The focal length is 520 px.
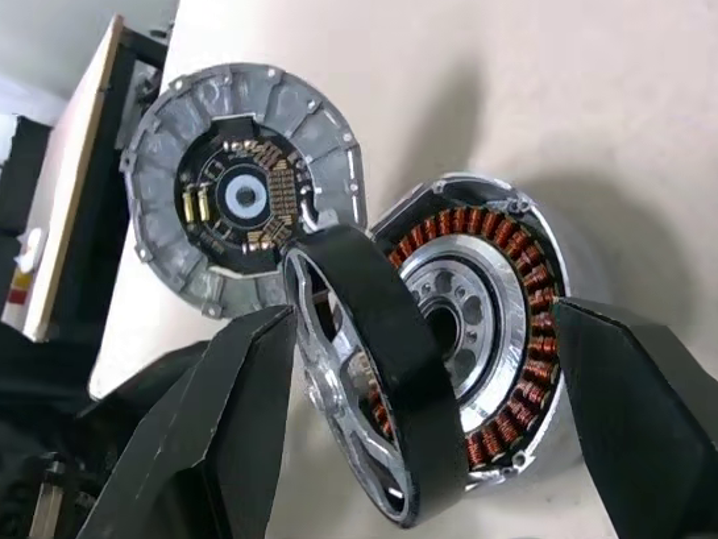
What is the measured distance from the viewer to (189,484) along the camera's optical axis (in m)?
0.061

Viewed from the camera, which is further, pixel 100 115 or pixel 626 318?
pixel 100 115

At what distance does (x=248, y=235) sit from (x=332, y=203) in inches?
1.29

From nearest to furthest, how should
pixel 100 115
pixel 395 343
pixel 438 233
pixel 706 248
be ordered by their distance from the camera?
pixel 395 343 → pixel 706 248 → pixel 438 233 → pixel 100 115

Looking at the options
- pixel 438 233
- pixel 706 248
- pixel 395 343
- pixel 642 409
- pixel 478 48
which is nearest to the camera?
pixel 642 409

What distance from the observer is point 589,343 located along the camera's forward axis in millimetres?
90

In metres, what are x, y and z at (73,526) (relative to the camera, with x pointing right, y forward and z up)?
(-0.093, 0.170, -0.084)

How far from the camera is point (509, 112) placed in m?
0.183

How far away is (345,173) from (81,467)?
0.453 ft

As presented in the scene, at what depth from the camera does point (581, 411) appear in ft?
0.306

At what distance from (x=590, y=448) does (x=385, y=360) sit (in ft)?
0.127

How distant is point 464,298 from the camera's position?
145 millimetres

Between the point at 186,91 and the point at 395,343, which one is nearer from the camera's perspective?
the point at 395,343

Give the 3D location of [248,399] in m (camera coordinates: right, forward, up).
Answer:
(-0.015, 0.073, -0.018)

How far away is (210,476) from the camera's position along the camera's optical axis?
62mm

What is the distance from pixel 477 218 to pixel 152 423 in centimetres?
10.5

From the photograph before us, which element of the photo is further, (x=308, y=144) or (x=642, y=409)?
(x=308, y=144)

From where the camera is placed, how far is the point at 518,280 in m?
0.132

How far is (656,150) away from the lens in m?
0.138

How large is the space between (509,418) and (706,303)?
54 mm

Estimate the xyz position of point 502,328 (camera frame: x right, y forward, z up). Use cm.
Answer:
(3.7, 13.3, -1.5)

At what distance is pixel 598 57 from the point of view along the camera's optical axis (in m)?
0.159

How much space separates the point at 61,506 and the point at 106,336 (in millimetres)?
430
